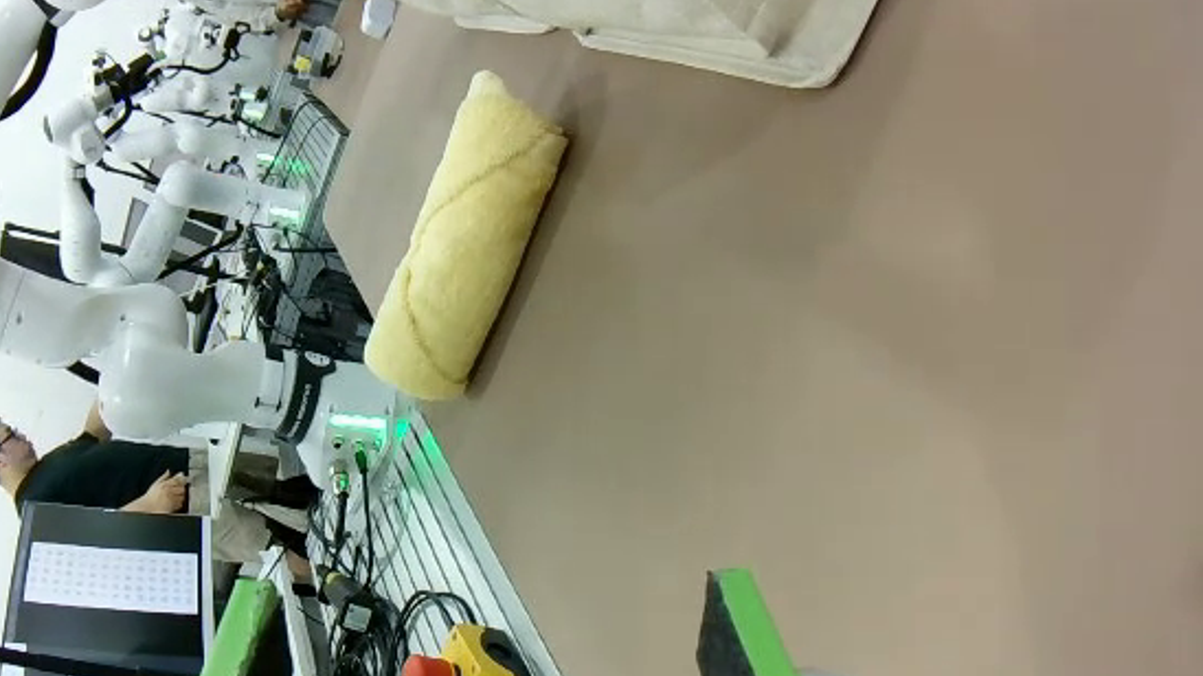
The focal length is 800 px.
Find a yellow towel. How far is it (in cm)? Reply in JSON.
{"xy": [495, 174], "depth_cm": 50.3}
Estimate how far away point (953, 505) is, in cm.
23.8
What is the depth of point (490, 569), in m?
0.786
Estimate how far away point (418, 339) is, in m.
0.545
